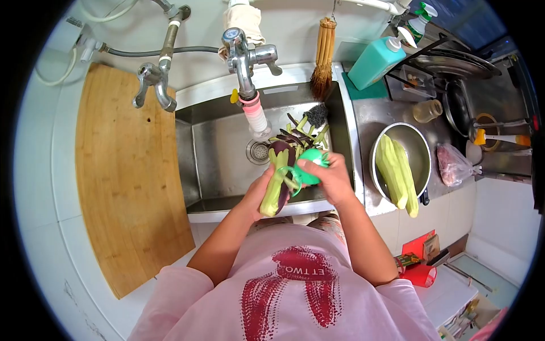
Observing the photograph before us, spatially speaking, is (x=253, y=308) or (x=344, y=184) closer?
(x=253, y=308)

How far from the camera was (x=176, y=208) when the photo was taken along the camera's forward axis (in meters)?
0.479

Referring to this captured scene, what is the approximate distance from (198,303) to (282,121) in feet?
2.151

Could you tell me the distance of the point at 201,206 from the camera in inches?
28.23

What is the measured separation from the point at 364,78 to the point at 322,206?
15.92 inches

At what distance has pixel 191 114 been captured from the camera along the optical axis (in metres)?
0.690

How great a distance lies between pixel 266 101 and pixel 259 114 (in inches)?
16.64

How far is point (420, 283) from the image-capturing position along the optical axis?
779 millimetres

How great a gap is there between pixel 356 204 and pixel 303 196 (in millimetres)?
344

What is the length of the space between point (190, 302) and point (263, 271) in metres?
0.138

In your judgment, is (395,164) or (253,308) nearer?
(253,308)

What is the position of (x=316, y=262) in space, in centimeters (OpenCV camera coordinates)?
(8.0, 17.3, 28.8)

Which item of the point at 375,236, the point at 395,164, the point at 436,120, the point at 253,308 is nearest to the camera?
the point at 253,308

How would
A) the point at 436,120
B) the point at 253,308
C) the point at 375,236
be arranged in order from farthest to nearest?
the point at 436,120, the point at 375,236, the point at 253,308

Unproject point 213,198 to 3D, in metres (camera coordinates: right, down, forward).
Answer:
(-0.257, 0.122, 0.719)

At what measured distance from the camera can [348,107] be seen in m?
0.477

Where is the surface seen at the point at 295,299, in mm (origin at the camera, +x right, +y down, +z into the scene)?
(30, 179, 193)

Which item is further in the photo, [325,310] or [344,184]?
[344,184]

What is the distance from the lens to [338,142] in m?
0.622

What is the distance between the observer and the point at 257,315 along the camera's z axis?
15.3cm

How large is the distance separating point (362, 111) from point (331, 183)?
33.5cm

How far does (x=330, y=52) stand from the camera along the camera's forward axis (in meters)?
0.328

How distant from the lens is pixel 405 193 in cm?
35.4
